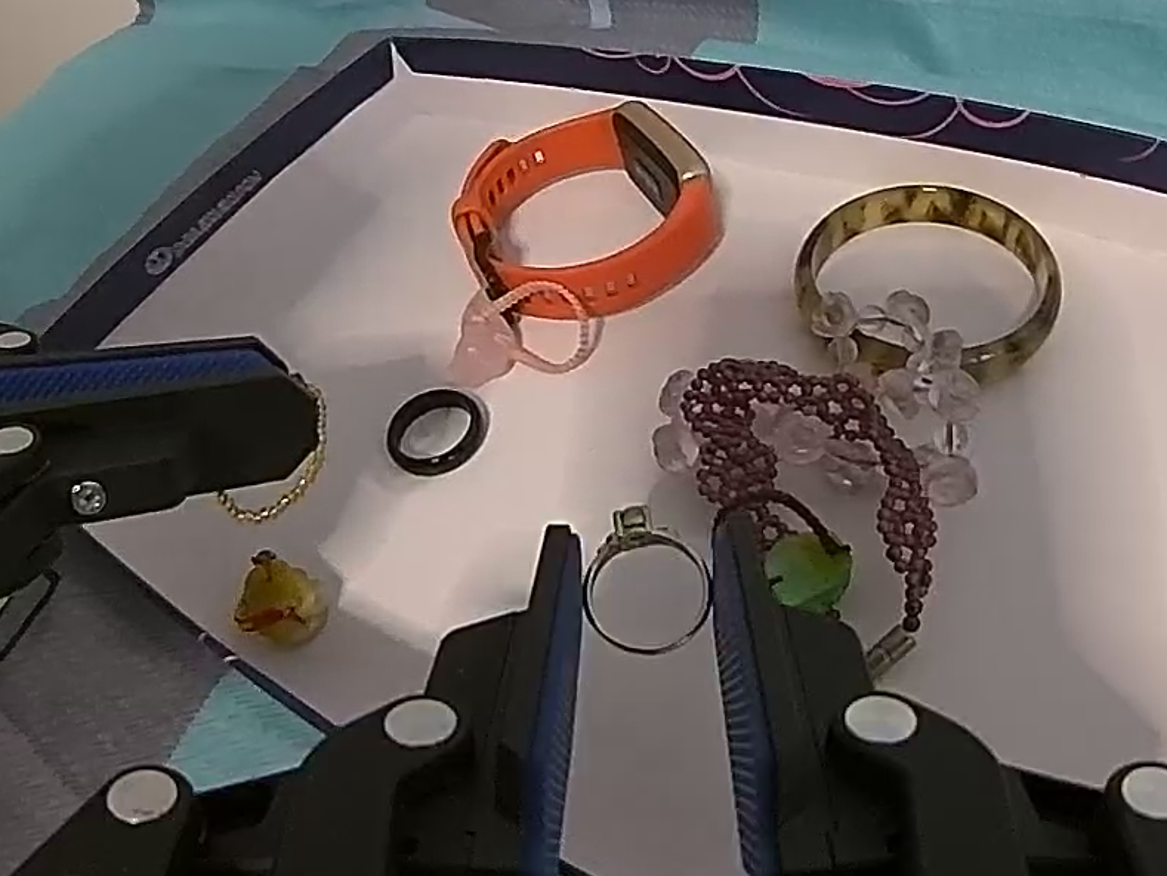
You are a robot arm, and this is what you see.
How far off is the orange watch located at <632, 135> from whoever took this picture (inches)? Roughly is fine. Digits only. 9
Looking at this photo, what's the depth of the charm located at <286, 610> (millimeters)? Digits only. 158
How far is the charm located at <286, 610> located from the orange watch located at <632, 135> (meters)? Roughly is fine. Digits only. 0.14
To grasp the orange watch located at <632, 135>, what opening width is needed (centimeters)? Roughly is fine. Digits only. 6
